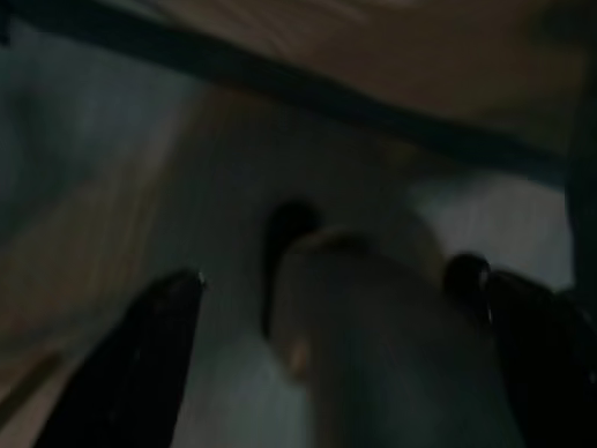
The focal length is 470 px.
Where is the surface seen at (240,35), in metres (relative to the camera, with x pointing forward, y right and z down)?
(0.347, -0.042, -0.138)

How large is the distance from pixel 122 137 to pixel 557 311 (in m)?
0.569

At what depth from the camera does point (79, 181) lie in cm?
57.7

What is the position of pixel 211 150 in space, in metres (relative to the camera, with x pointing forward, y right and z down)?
(0.582, -0.106, -0.090)

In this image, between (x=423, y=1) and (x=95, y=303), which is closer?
(x=423, y=1)

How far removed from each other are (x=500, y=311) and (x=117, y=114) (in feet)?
1.853

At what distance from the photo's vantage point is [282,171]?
584 millimetres

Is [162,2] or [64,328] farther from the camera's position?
[64,328]

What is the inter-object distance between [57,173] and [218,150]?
19.7 cm

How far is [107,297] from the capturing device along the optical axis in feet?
1.900

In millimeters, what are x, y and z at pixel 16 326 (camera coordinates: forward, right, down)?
(574, -344, 125)

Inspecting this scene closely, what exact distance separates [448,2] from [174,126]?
15.81 inches

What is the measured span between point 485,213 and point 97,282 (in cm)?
49.3

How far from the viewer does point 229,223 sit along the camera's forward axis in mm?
584

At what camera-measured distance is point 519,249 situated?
59.6 centimetres

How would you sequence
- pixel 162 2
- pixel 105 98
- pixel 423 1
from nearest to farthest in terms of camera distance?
pixel 423 1
pixel 162 2
pixel 105 98

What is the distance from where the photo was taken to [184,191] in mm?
582

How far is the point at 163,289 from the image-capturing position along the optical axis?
94 mm

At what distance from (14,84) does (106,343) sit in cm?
60.8

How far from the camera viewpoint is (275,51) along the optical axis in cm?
35.7

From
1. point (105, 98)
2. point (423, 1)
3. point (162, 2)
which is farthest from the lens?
point (105, 98)

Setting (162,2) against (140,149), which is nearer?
(162,2)

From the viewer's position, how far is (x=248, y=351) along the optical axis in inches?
23.42
